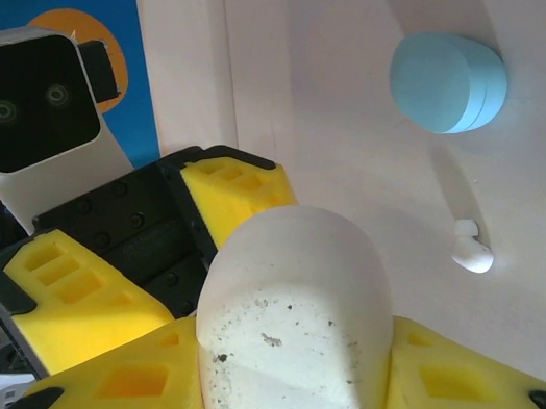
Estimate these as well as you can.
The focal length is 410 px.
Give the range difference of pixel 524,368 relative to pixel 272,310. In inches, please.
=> I'd say 4.7 inches.
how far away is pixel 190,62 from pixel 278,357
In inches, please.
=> Roughly 27.1 inches.
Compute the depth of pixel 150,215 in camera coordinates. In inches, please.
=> Looks like 7.0 inches.
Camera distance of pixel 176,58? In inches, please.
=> Somewhere near 26.8 inches.
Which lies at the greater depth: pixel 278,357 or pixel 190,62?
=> Pixel 190,62 lies farther out.
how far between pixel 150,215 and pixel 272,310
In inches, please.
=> Best guess: 4.7 inches.
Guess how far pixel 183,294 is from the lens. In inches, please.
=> About 7.2 inches from the camera.
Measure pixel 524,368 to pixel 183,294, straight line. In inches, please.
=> Best guess: 6.4 inches.
